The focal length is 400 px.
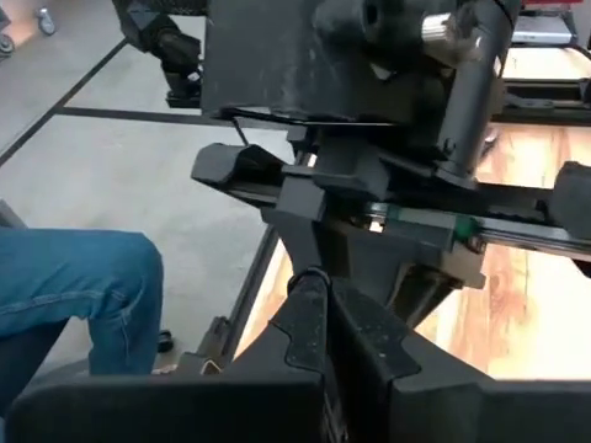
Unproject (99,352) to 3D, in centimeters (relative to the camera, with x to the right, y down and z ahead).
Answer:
(-39.9, 26.7, 79.8)

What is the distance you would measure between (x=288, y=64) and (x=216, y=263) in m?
1.36

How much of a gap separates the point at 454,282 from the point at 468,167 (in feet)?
0.14

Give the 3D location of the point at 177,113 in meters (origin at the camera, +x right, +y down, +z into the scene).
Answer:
(-0.601, -0.549, 2.026)

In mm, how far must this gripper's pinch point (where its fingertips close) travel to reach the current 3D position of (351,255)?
25

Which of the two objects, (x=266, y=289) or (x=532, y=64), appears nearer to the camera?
(x=266, y=289)

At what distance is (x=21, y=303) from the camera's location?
2.213 ft

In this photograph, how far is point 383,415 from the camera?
2.45 inches

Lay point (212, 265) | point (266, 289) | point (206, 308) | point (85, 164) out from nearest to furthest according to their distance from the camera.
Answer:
point (266, 289) → point (206, 308) → point (212, 265) → point (85, 164)

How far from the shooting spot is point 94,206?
1.70 meters

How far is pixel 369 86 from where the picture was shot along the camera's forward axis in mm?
92

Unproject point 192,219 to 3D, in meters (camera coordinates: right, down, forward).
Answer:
(-0.403, -0.007, 1.554)

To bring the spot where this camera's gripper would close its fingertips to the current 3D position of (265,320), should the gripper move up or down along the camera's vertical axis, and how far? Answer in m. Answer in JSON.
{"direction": "down", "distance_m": 0.082}

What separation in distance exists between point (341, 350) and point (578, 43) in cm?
72.0

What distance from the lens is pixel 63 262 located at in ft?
2.23

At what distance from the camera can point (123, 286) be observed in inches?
26.98

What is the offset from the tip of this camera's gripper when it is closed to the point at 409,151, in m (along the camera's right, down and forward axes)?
(0.026, -0.040, 0.012)

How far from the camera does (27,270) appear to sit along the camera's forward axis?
67.7 centimetres

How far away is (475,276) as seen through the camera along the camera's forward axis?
14.1 centimetres

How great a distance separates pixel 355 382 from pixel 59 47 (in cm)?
345.1

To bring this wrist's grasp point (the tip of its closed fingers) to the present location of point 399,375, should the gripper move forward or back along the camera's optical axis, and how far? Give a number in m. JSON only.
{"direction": "back", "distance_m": 0.050}

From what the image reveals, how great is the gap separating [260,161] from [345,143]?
5.4cm

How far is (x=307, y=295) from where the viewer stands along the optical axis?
89 mm

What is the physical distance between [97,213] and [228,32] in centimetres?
177.3

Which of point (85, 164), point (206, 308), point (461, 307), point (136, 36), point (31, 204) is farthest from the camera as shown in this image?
point (85, 164)

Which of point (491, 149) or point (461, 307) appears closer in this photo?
point (461, 307)

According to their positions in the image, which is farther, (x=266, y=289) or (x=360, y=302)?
(x=266, y=289)
